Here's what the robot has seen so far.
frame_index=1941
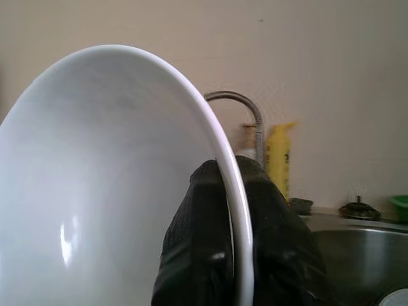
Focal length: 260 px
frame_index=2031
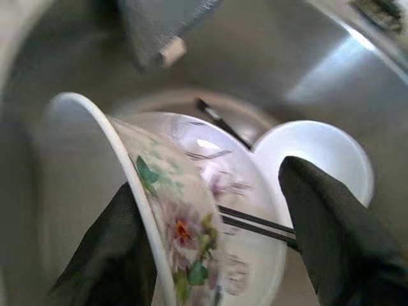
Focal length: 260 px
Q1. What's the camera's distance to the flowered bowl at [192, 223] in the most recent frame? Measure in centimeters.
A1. The depth is 8.6 cm.

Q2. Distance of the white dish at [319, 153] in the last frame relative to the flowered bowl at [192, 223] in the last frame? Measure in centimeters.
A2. Roughly 24.1 cm.

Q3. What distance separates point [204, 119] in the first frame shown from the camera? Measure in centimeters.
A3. The camera is 7.0 cm from point [204, 119] in the first frame shown.

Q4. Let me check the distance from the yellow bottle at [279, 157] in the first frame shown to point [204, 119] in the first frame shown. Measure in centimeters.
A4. That's roughly 50.3 cm.

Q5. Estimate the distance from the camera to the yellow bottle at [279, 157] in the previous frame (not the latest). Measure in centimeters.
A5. That's 54.6 cm.

